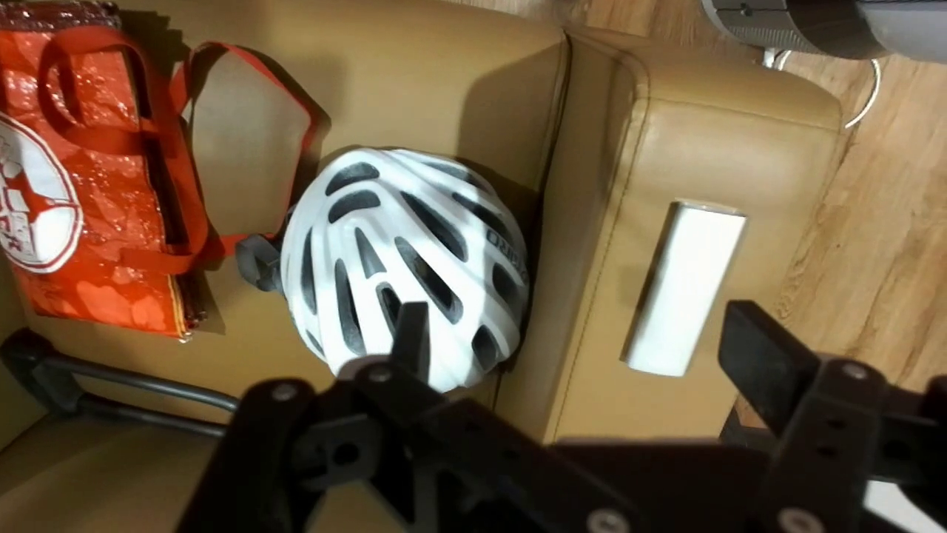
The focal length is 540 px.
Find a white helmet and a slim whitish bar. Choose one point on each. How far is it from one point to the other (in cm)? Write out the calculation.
White helmet: at (408, 260), depth ≈ 40.6 cm
Slim whitish bar: at (684, 288), depth ≈ 27.0 cm
Offset across the image ≈ 15.6 cm
Depth offset = 40.6 − 27.0 = 13.6 cm
Total distance = √(offset across the image² + depth offset²) = √(15.6² + 13.6²) = 20.7 cm
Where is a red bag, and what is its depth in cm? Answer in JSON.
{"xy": [97, 184], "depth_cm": 47.7}
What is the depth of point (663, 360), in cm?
28.9
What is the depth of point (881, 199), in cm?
102.8
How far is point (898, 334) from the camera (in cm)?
114.6
